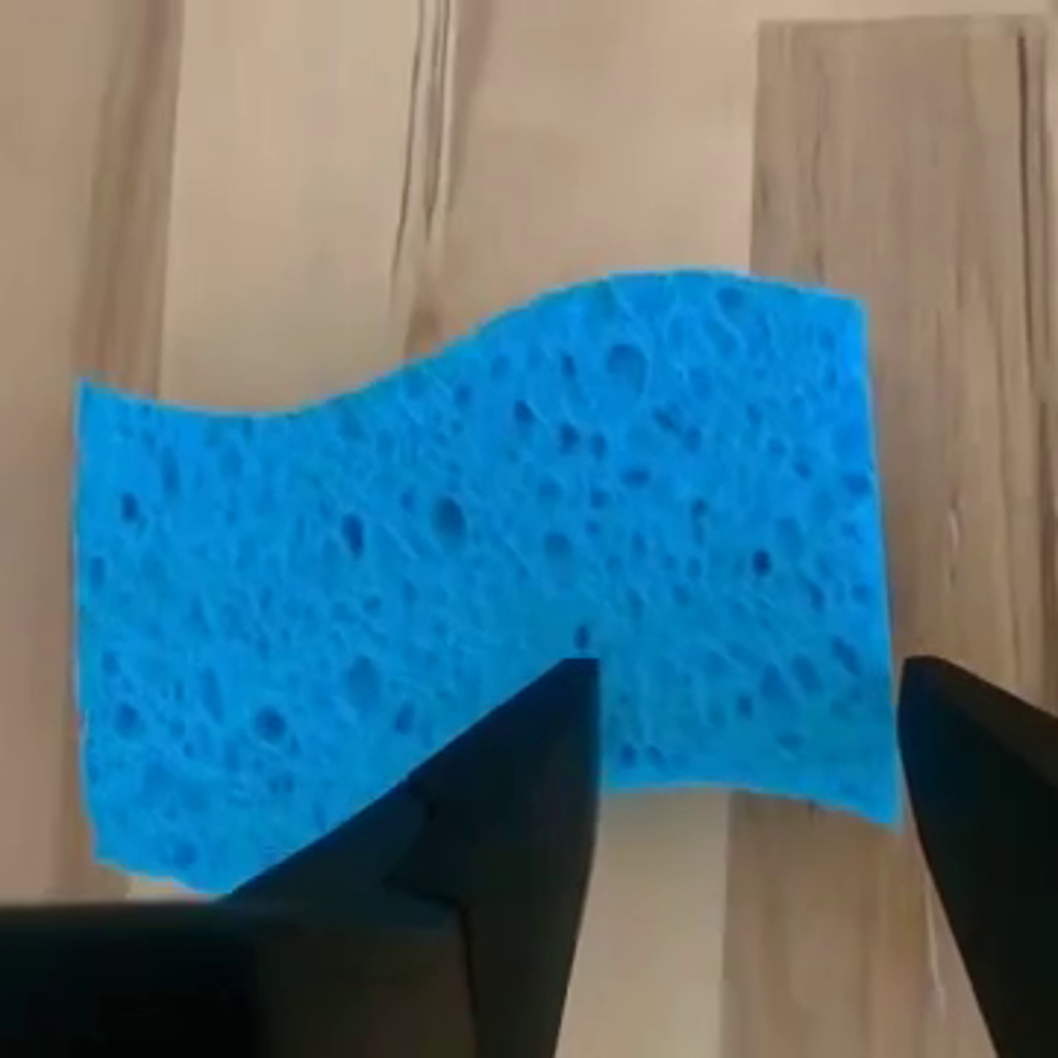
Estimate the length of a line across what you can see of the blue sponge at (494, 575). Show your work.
Real size ≈ 9.8 cm
Edges: (77, 618), (878, 537)
Size in the image = √((878 − 77)² + (618 − 537)²) = 805 px
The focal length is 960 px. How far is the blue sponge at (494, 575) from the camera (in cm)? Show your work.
Depth = focal length × real size ÷ size in the image = 960 × 9.8 ÷ 805 = 11.7 cm
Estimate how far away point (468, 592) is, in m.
0.114
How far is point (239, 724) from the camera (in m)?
0.116
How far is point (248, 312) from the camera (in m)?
0.140
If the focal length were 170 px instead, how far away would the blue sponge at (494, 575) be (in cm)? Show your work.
Depth = focal length × real size ÷ size in the image = 170 × 9.8 ÷ 805 = 2.1 cm
